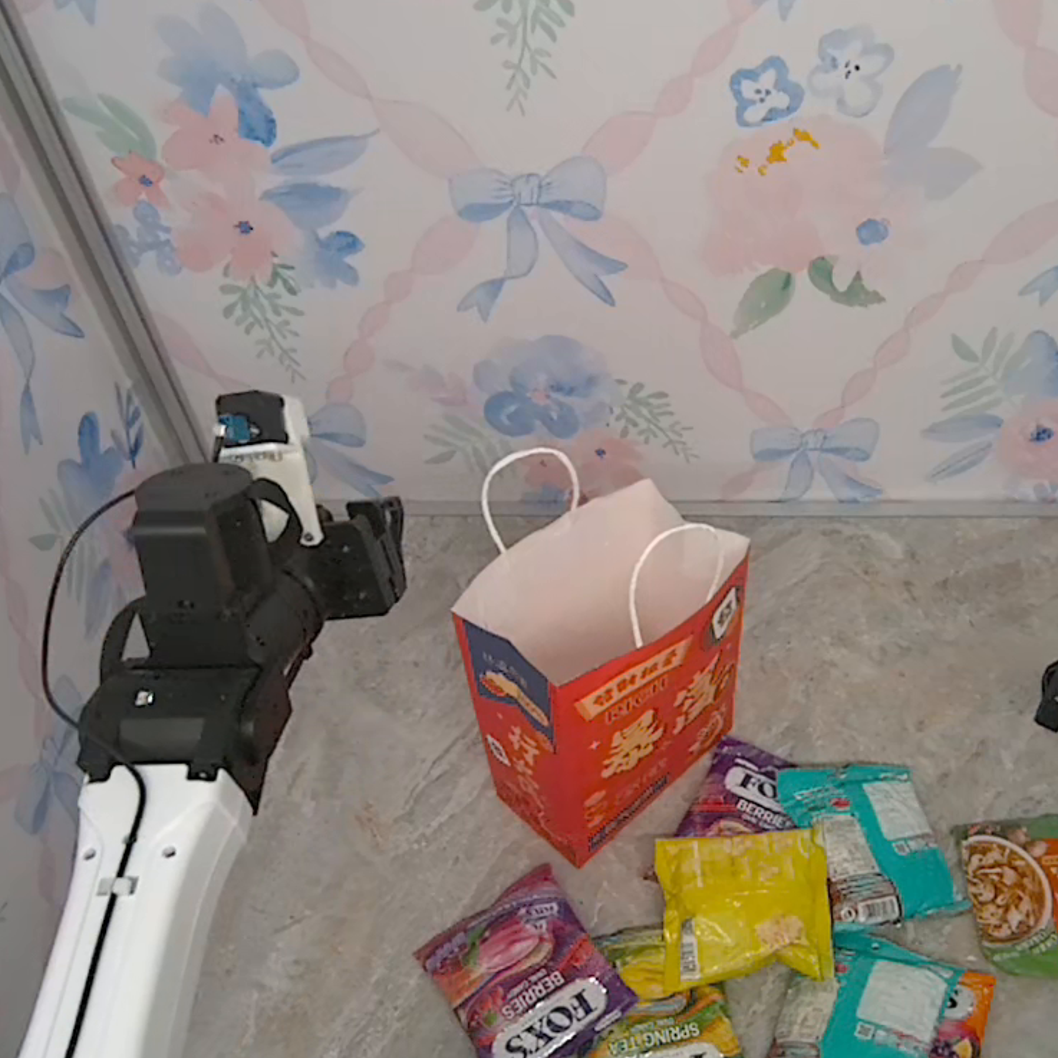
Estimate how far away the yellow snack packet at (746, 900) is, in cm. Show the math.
Physical span: about 10.8 cm
Opposite edges: (741, 834), (751, 966)
Span in the image = sqrt((751 - 741)^2 + (966 - 834)^2) = 132 px
Focal length: about 1070 px
Distance = focal length * physical span / span in the image = 1070 * 10.8 / 132 = 87.5 cm
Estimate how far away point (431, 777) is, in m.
1.010
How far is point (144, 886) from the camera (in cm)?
45.6
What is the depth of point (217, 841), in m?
0.487
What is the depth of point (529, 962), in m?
0.858
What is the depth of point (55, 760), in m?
0.954
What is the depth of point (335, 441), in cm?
120.6
